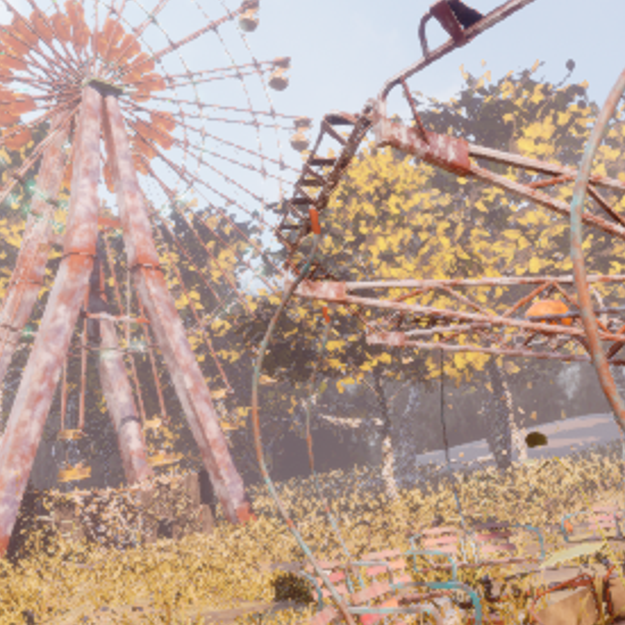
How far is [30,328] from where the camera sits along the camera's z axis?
6706 centimetres

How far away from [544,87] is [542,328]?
172 ft

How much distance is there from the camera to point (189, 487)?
42.6 metres

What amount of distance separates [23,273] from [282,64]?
30.7 metres

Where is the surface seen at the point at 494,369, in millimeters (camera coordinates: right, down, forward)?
(13285, 3824, 53625)

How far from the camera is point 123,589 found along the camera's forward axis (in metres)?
20.4

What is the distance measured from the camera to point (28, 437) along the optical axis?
3364 centimetres

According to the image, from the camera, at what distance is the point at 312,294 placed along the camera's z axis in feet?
18.3

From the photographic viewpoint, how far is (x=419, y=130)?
3246 mm

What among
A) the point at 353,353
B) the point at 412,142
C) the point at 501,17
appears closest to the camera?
the point at 501,17

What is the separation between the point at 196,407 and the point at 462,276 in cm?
1645

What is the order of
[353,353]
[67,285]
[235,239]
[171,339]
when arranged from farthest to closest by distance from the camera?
[235,239]
[171,339]
[67,285]
[353,353]

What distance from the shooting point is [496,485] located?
155 feet

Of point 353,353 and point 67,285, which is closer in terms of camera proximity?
point 353,353

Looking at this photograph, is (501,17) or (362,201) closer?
(501,17)

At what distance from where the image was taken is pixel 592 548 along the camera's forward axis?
4.44m

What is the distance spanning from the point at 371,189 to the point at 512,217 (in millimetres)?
11768

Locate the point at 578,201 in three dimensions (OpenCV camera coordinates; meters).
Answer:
(0.76, -0.33, 2.05)

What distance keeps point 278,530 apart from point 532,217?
81.1 feet

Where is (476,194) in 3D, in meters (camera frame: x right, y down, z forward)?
(11.88, -8.86, 52.20)

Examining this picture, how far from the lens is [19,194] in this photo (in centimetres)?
7134

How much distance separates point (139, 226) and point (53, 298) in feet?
24.0

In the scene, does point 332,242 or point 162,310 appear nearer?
point 332,242
